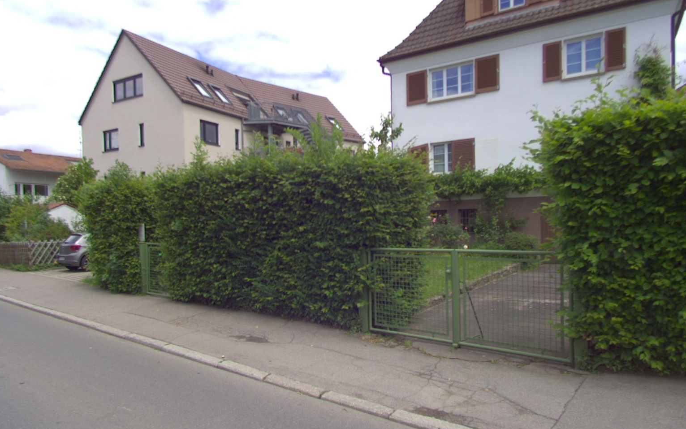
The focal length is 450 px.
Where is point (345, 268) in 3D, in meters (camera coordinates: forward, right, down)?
(6.34, 0.03, 0.74)

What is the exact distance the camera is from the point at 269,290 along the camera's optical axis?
7.09 meters

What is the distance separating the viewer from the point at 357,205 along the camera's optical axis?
6.13 metres

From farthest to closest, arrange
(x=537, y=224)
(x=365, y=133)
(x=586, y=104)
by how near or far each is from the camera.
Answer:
(x=537, y=224), (x=365, y=133), (x=586, y=104)

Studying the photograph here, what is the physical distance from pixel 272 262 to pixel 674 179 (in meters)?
5.12

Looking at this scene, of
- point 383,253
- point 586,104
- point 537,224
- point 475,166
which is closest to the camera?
point 586,104

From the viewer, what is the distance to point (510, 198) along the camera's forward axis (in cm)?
1649

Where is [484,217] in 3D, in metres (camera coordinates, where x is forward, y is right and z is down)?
(16.67, 5.13, 0.11)

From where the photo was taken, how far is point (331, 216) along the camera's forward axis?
636 centimetres

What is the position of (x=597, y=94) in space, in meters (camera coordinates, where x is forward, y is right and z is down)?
(4.86, 2.62, -1.20)

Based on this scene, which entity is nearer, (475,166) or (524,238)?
(524,238)

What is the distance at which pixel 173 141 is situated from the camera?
24429 mm

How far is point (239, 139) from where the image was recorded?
28.2m

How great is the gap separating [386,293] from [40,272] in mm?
15684

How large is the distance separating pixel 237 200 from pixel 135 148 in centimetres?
2184

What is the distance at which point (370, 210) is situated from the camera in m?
6.08

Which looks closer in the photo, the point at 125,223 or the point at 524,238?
the point at 125,223

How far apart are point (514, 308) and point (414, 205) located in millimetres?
2697

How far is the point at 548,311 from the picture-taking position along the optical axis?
298 inches

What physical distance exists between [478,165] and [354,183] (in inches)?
475

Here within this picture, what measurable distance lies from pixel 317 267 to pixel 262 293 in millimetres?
1344

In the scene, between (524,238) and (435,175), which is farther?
(524,238)

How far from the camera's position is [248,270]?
7476 mm
